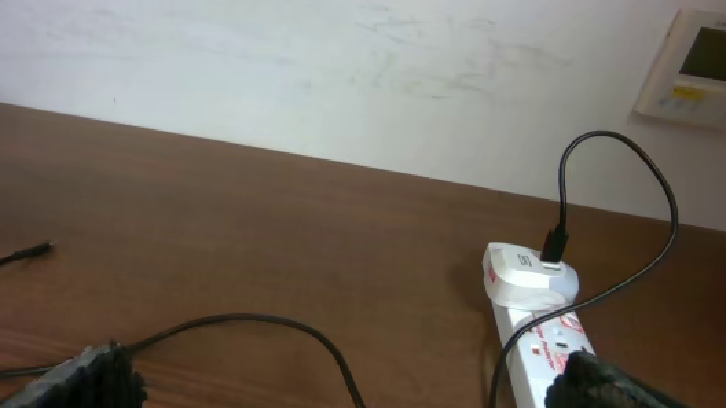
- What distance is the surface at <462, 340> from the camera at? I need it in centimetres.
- 35.8 centimetres.
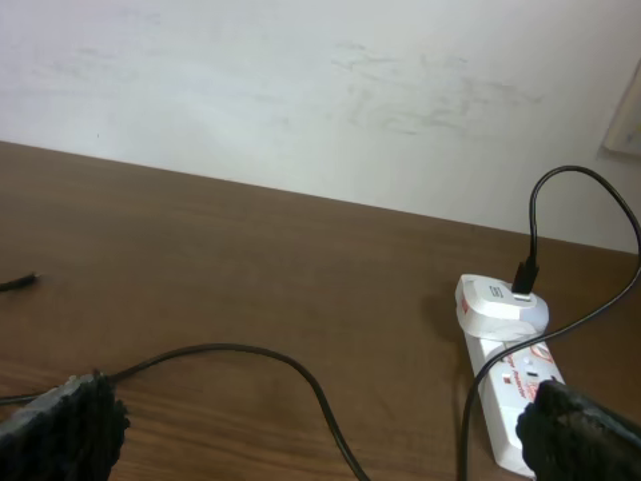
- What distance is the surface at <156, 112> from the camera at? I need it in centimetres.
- 60.5 centimetres.
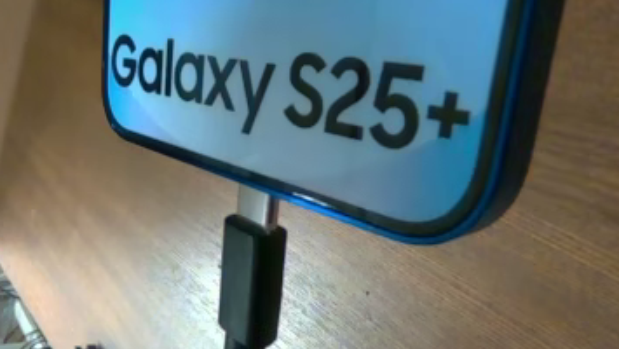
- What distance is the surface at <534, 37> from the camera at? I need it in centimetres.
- 5.4 centimetres.
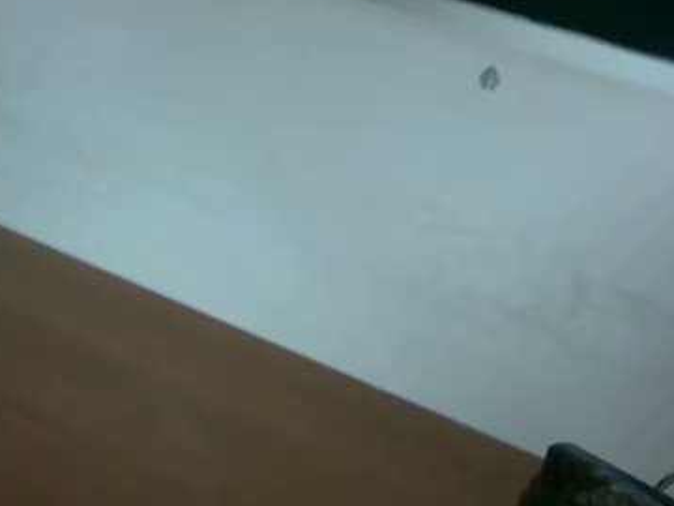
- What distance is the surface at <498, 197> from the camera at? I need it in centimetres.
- 60.9 centimetres.
